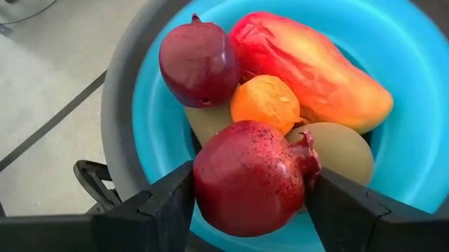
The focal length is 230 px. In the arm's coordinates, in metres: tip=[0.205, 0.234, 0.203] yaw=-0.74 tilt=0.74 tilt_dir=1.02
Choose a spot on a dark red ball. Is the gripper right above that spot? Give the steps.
Dark red ball: pixel (250, 178)
Going straight down, the gripper lands at: (247, 167)
Error right in the picture ≈ 0.003 m
Error up in the picture ≈ -0.009 m
Picture right, in the arm's axes = (cos(yaw), sin(yaw)) = (cos(-0.74), sin(-0.74)) = (0.738, -0.674)
Picture up, in the arm's axes = (-sin(yaw), cos(yaw)) = (0.674, 0.738)
Move = error right × picture right + error up × picture up = 0.003 × (0.738, -0.674) + (-0.009) × (0.674, 0.738) = (-0.004, -0.009) m
Goal = tip + move = (0.205, 0.234) + (-0.004, -0.009) = (0.201, 0.225) m
Length of the move = √((-0.004)² + (-0.009)²) = 0.010 m
Lined up (within 0.02 m)? 0.010 < 0.02, so yes
